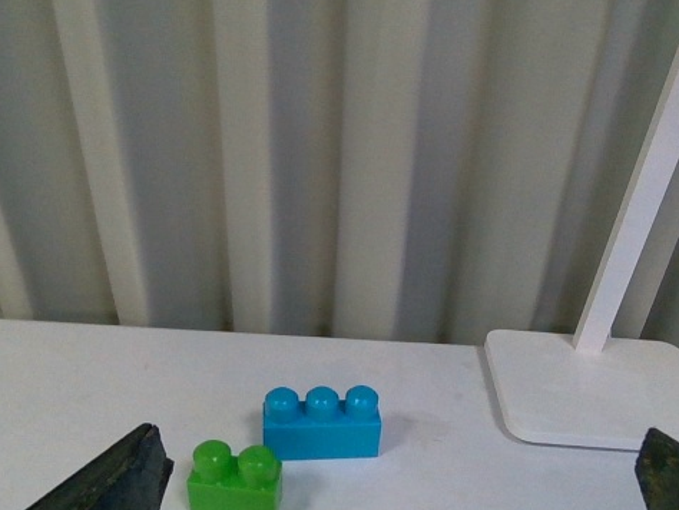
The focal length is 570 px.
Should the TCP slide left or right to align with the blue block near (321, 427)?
Left
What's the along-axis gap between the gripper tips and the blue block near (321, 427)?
286 millimeters
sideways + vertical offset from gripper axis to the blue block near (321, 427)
25 millimeters to the left; 226 millimeters down
